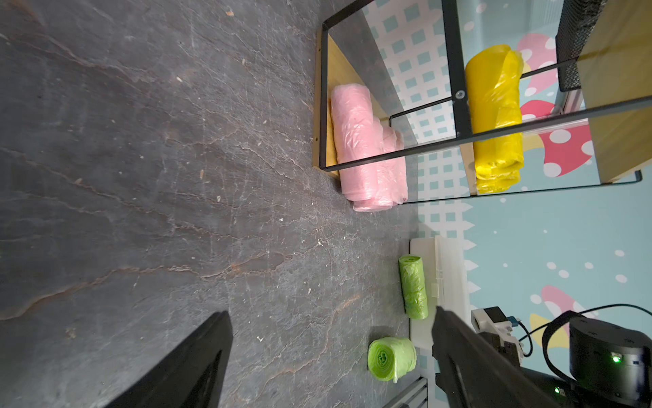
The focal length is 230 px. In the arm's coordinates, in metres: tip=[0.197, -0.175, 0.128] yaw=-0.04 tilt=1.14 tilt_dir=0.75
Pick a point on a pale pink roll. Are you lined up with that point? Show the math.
Pale pink roll: at (358, 138)
Spot straight below the gripper: (187, 299)
Error right in the picture ≈ 0.163 m
Error up in the picture ≈ 0.168 m
Picture right, in the arm's axes = (cos(yaw), sin(yaw)) = (cos(-0.04), sin(-0.04)) = (0.999, -0.040)
Picture up, in the arm's axes = (-sin(yaw), cos(yaw)) = (0.040, 0.999)
Move = error right * picture right + error up * picture up = 0.163 * (0.999, -0.040) + 0.168 * (0.040, 0.999) = (0.170, 0.161) m
New position = tip + move = (0.197, -0.175) + (0.170, 0.161) = (0.367, -0.014) m
Length of the move = sqrt(0.170^2 + 0.161^2) = 0.234 m
Lined up (within 0.02 m)? 0.234 >= 0.02, so no
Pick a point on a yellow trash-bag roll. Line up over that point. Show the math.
Yellow trash-bag roll: at (494, 70)
Spot straight below the gripper: (187, 299)
Error right in the picture ≈ 0.195 m
Error up in the picture ≈ 0.214 m
Picture right, in the arm's axes = (cos(yaw), sin(yaw)) = (cos(-0.04), sin(-0.04)) = (0.999, -0.040)
Picture up, in the arm's axes = (-sin(yaw), cos(yaw)) = (0.040, 0.999)
Move = error right * picture right + error up * picture up = 0.195 * (0.999, -0.040) + 0.214 * (0.040, 0.999) = (0.203, 0.206) m
New position = tip + move = (0.197, -0.175) + (0.203, 0.206) = (0.400, 0.031) m
Length of the move = sqrt(0.203^2 + 0.206^2) = 0.289 m
Lined up before moving (within 0.02 m)? 0.289 >= 0.02, so no
